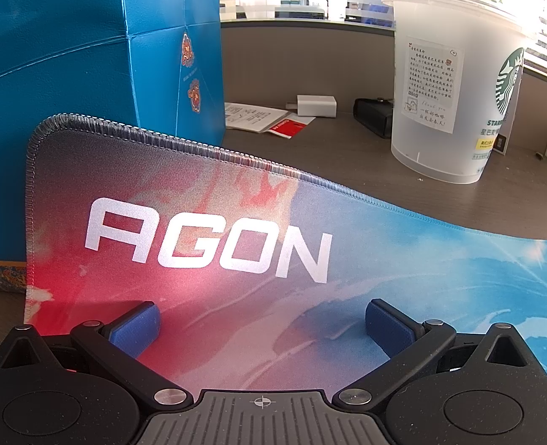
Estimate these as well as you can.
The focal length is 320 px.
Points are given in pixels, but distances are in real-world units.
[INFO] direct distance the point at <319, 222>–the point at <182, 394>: 13 cm
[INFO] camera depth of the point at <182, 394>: 6 cm
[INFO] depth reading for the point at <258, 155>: 32 cm
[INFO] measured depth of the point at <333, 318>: 16 cm
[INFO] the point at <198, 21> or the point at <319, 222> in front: the point at <319, 222>
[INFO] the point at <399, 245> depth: 19 cm
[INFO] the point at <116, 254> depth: 13 cm
